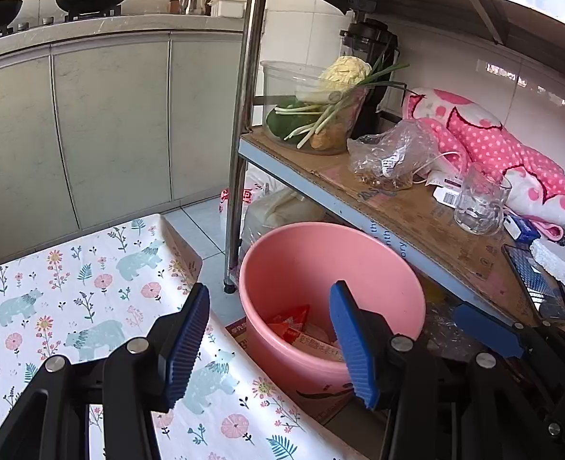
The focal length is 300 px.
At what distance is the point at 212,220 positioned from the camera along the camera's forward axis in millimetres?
1198

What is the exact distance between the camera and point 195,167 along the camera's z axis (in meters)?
1.143

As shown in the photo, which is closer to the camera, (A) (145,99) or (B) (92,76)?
(B) (92,76)

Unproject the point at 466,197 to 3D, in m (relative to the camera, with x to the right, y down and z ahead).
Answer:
(0.283, -0.046, 0.388)

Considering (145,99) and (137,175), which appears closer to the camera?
(145,99)

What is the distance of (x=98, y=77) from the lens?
680 mm

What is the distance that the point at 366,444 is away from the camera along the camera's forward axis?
568 mm

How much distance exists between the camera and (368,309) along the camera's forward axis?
437 mm

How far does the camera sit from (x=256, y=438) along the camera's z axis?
0.191 m

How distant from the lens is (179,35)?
2.541 ft

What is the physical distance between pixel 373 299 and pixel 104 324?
36.5 cm

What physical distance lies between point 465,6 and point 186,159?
41.30 inches

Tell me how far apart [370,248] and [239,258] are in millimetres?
460

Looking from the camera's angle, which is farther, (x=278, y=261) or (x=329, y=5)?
(x=329, y=5)

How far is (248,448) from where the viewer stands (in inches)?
7.23

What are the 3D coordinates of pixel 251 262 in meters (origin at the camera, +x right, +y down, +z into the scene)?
(-0.037, 0.039, 0.349)

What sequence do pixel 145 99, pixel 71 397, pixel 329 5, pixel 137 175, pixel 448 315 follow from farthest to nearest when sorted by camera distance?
pixel 137 175, pixel 145 99, pixel 329 5, pixel 448 315, pixel 71 397

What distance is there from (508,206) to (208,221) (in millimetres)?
1050

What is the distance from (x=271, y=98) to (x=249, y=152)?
0.413 feet

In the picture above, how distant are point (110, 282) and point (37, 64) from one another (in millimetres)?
757

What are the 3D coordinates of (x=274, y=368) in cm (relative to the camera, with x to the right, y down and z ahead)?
(-0.8, 15.7, 30.8)

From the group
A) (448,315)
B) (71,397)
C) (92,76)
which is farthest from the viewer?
(92,76)

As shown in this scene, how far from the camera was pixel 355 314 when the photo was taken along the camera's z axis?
98mm
